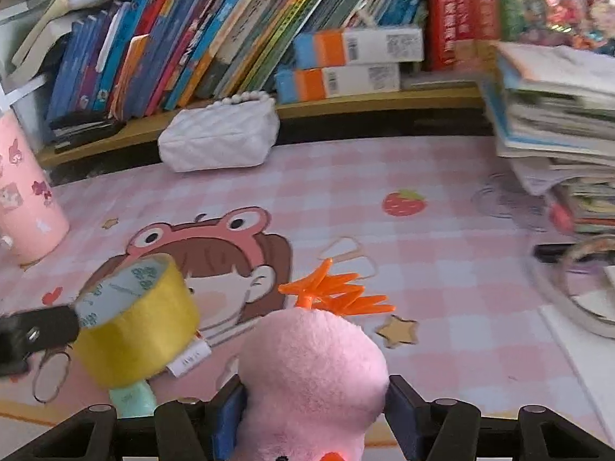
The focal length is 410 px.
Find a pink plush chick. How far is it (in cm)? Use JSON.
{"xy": [311, 383], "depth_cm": 11.3}
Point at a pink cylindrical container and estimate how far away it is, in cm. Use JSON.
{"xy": [13, 193], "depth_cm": 32.5}
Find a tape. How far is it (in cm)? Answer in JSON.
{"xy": [141, 329], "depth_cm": 21.1}
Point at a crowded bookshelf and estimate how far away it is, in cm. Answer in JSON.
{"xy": [233, 37], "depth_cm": 45.4}
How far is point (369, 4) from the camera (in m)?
0.408
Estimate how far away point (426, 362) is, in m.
0.225
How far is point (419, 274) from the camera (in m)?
0.276
